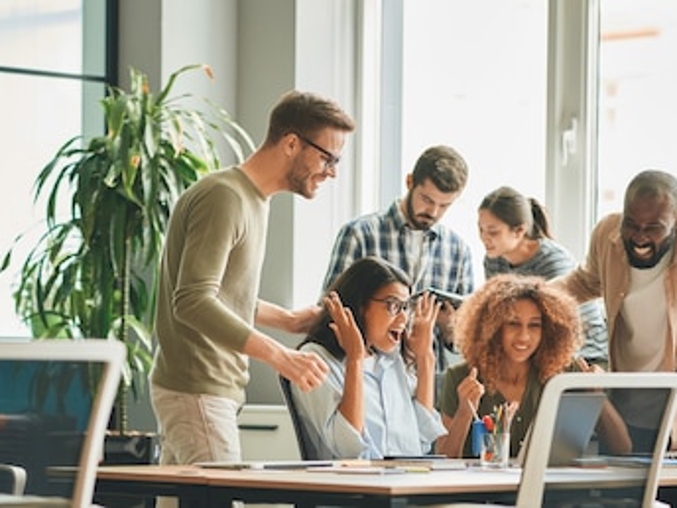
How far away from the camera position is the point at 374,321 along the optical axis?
18.4 feet

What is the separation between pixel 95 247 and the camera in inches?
302

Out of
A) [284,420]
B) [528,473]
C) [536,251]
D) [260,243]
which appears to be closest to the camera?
[528,473]

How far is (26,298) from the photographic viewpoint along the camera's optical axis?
7.90 metres

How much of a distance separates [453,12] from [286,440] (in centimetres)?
199

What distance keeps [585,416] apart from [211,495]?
93cm

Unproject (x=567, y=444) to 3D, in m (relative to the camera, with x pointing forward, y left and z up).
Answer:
(4.01, -0.47, -0.39)

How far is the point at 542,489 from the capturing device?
4051 millimetres

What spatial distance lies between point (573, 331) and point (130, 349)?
2.83 metres

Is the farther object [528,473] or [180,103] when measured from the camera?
[180,103]

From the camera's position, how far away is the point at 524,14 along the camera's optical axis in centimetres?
815

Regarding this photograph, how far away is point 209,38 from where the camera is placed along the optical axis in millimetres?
8499

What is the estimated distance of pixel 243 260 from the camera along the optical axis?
5166 mm

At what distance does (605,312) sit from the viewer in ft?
20.9

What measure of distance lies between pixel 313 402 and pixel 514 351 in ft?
1.88

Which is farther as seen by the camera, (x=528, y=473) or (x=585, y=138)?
(x=585, y=138)

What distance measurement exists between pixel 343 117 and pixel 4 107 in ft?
10.7

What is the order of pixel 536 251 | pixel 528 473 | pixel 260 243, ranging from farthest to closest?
pixel 536 251 → pixel 260 243 → pixel 528 473

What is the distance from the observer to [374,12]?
345 inches

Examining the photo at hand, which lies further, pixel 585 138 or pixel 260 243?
pixel 585 138

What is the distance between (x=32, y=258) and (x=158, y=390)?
3228 millimetres

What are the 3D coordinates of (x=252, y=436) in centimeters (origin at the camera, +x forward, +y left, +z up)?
(809, 35, -75)

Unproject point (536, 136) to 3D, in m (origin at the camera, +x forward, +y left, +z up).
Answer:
(8.09, -0.81, 0.48)
